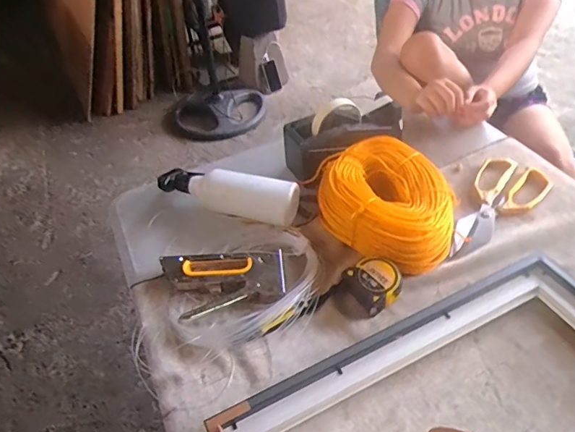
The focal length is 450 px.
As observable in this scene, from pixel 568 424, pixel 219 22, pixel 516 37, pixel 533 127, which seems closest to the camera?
pixel 568 424

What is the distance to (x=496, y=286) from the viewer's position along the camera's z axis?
0.591 metres

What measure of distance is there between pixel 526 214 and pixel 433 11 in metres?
0.632

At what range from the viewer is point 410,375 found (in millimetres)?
537

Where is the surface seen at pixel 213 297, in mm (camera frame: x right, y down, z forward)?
(-102, 113, 623)

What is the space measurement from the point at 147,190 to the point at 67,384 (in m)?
0.885

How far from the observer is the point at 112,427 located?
1.249 m

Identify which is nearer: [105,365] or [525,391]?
[525,391]

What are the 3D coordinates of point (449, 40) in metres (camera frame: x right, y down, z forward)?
(0.389, -0.421, 1.108)

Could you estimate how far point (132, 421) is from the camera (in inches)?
49.15

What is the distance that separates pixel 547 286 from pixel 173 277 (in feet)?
1.654

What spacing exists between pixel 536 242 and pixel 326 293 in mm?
314

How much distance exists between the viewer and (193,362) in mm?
563

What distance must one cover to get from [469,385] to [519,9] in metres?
0.908

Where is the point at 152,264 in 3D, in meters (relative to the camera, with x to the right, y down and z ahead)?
(-0.205, 0.074, 0.686)

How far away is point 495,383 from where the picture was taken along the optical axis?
52.9 cm

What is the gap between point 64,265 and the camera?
176.1 centimetres

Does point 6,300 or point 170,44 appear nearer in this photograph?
point 6,300

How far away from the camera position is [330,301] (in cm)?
61.0

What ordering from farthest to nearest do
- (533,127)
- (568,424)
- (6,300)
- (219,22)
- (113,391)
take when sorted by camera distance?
(219,22), (6,300), (113,391), (533,127), (568,424)

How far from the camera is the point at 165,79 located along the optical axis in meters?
2.666

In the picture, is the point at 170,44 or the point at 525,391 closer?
the point at 525,391

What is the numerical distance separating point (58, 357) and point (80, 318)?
14.0 cm
